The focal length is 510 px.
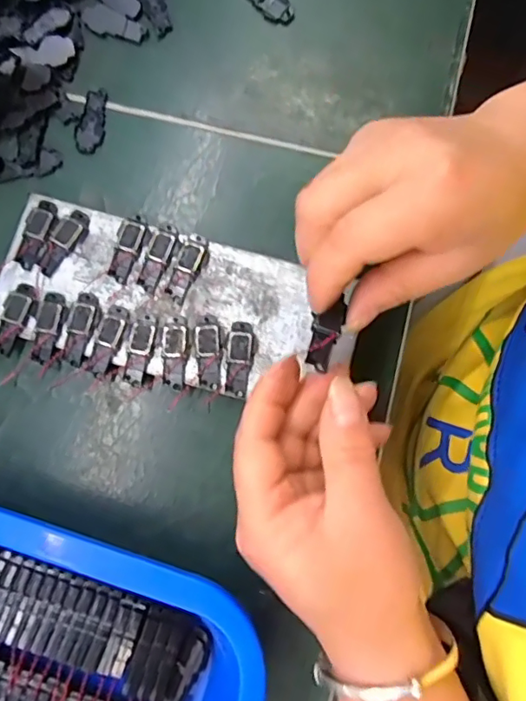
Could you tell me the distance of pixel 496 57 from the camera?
629 mm

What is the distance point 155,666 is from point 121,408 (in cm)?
12.5

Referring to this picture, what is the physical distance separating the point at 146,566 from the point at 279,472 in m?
0.075

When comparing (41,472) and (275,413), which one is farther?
(41,472)

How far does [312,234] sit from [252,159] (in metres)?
0.118

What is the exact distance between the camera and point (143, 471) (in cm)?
27.6

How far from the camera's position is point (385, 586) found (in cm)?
18.9

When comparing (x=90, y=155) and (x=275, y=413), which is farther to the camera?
(x=90, y=155)

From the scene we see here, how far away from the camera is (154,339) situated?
0.272 metres

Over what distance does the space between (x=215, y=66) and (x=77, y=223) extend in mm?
127

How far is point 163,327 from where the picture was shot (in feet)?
0.893

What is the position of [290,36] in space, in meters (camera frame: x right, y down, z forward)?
(0.018, -0.195, 0.303)

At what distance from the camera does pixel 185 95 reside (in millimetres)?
301

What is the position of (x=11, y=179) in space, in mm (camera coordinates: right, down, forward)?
(-144, -101, 297)

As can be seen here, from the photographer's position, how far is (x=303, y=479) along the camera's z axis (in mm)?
228

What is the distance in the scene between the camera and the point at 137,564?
0.227 m

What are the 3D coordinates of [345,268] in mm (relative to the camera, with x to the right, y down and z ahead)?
(33, -33, 193)

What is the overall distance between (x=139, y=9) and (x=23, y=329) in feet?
0.672

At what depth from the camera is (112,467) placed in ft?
0.906

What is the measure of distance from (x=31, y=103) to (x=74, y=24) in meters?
0.058
